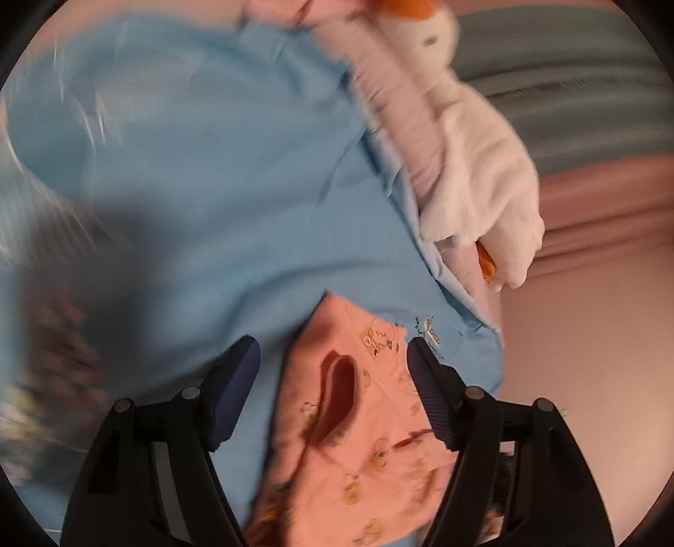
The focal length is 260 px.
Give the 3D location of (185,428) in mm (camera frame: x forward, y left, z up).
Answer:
(57, 45, -45)

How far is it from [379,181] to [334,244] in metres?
0.139

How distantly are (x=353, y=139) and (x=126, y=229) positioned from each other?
0.762ft

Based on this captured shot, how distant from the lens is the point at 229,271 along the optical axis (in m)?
0.129

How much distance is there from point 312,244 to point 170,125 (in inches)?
4.90

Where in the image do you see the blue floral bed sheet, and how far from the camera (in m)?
(202, 168), 0.115 m

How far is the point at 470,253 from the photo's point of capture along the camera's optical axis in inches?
15.96

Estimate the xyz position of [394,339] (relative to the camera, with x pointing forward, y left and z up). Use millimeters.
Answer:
(250, -56, -64)

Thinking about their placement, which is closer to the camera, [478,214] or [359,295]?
[359,295]

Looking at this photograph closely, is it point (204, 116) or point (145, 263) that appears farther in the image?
point (204, 116)

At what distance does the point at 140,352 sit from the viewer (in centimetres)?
8.5

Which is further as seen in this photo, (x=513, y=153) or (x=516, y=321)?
(x=516, y=321)

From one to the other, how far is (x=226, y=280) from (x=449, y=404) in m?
0.117

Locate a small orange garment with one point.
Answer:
(358,438)

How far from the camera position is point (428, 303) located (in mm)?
357

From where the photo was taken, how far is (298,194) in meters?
0.182

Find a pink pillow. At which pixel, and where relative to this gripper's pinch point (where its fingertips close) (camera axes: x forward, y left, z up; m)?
[392, 97], offset (0.140, -0.070, 0.265)

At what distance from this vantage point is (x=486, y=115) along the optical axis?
34.5 centimetres

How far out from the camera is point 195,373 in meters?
0.103

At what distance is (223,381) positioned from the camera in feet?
0.268
